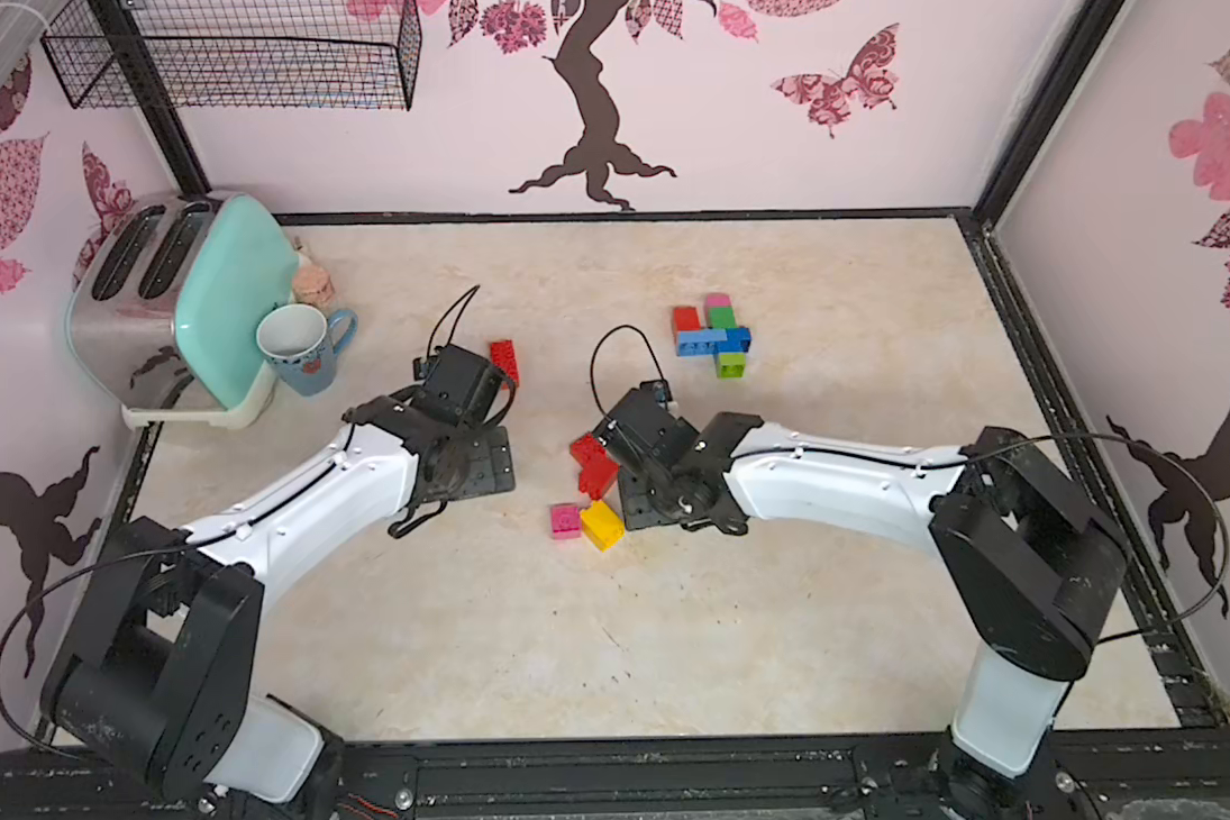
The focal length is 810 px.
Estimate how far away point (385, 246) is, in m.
1.224
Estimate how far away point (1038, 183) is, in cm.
116.8
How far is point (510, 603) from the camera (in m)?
0.871
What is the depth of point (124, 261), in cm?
97.2
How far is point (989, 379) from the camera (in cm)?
105.8
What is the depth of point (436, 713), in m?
0.804
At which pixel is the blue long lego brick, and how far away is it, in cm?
(713, 340), 105.8 cm
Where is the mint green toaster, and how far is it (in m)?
(165, 304), 0.913 m
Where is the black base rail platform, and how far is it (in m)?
(844, 805), 0.744 m
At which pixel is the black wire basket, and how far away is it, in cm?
(331, 19), 95.8 cm
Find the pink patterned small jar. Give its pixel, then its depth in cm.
(311, 285), 101.0 cm
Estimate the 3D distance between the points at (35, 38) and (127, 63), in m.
0.191
